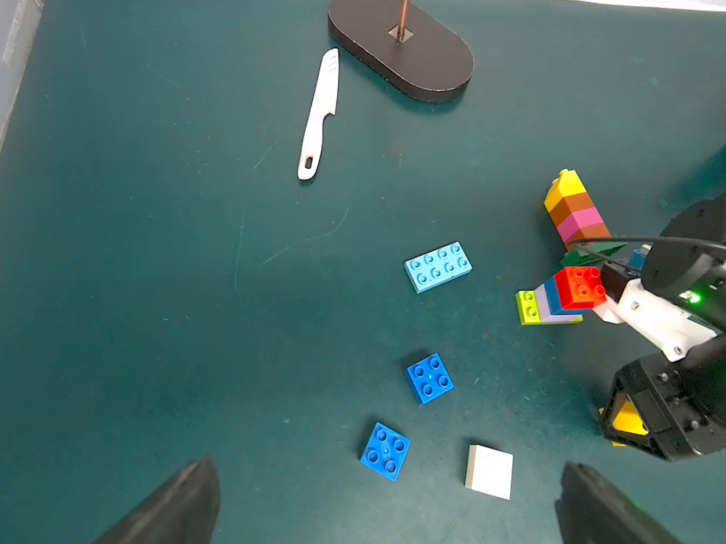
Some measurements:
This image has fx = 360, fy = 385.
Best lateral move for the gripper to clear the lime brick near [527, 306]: left.
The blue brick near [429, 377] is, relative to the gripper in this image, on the right.
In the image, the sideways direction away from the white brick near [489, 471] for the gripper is left.
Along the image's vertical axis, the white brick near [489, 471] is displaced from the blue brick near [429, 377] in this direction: down.
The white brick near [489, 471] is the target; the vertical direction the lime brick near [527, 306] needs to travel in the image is down.
